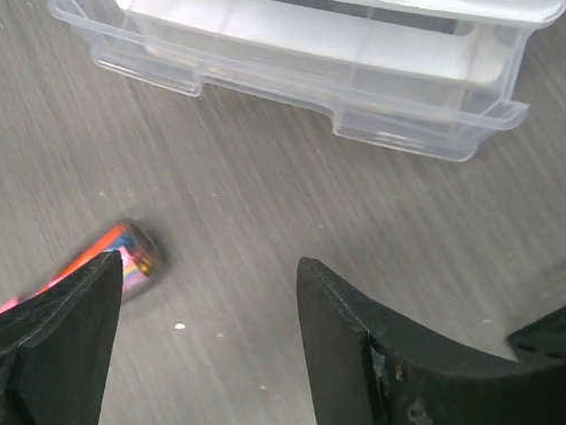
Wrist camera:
**How much distance separates the camera from the surface at [27, 206] (cm)? Round it. Use a full sentence.**
The depth of the surface at [27, 206] is 35 centimetres.

**Measure how much further back the surface at [190, 312] is relative to the surface at [219, 53]. In cm, please. Round it. Use a full sentence.**
The surface at [190, 312] sits deeper in the scene than the surface at [219, 53], by 6 centimetres.

**I'd like the distance from the camera to the surface at [397, 362]. In cm, please. Round it. Use a full sentence.**
The depth at the surface at [397, 362] is 7 centimetres.

**Does the surface at [499, 161] lie beyond 15 centimetres of the camera? Yes or no?**
Yes

**Estimate the camera's range to the surface at [199, 23]. In cm, please. Round it. Use a full sentence.**
By my estimate, the surface at [199, 23] is 29 centimetres from the camera.

**The surface at [39, 194] closer than 27 centimetres to the lens? Yes or no?**
No

